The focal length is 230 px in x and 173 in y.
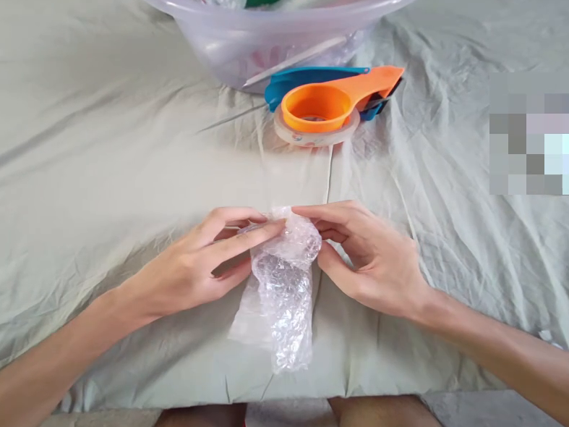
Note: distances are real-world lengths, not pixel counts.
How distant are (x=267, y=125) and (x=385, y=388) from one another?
41.1cm

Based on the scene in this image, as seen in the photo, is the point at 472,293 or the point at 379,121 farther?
the point at 379,121

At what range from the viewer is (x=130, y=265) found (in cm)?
22.5

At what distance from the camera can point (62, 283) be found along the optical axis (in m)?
0.21

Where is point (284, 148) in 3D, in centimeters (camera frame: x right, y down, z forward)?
(-0.2, -11.2, 31.6)

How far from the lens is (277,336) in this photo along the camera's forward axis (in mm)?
146

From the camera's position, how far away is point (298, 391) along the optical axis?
0.655 ft

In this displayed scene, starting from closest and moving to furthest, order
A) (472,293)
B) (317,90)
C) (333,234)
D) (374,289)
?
(374,289), (333,234), (472,293), (317,90)

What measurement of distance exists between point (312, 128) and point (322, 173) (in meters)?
0.07

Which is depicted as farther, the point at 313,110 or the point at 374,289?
the point at 313,110

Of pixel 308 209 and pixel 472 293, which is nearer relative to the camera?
pixel 308 209

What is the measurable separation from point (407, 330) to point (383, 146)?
0.29 m

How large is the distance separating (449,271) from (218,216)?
0.859ft

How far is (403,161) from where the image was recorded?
1.071ft

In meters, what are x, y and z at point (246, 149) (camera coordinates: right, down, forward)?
(-0.052, -0.111, 0.312)

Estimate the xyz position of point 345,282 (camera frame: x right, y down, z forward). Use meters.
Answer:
(0.047, 0.073, 0.185)

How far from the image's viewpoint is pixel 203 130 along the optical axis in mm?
317

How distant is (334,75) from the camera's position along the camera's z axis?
30.5 cm

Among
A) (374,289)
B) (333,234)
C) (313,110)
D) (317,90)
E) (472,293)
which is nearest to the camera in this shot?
(374,289)

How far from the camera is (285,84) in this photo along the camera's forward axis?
12.30 inches

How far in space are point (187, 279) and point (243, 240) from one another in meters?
0.06

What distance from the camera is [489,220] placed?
30.5 cm

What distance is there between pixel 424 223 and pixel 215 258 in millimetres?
247
